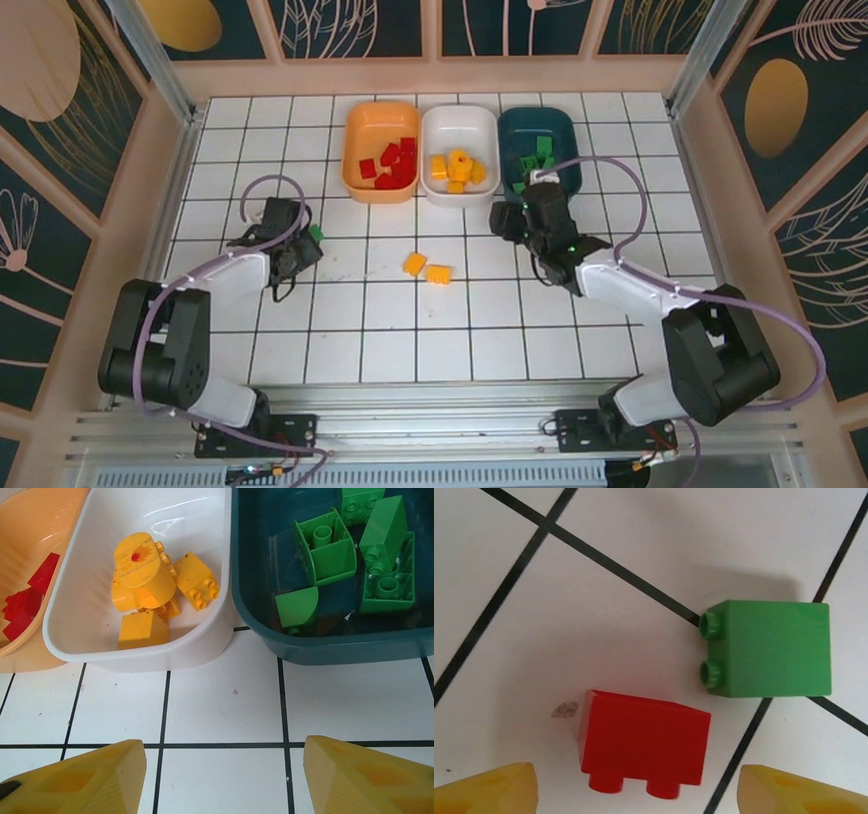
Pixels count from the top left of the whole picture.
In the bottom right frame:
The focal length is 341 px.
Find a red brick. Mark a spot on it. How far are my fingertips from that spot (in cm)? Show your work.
Where the fingertips would meet: at (637, 780), depth ≈ 9.4 cm
Red brick: at (645, 741), depth ≈ 8.6 cm
Ahead = object depth - fingertip depth = 8.6 - 9.4 = -0.8 cm
Right of the fingertips ≈ 0.2 cm
Down from the fingertips ≈ -1.3 cm
Total distance = sqrt(ahead^2 + right^2 + down^2) = sqrt((-0.8)^2 + 0.2^2 + (-1.3)^2) = 1.5 cm
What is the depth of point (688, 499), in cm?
12.4
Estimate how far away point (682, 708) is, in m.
0.09
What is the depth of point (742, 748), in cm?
12.4
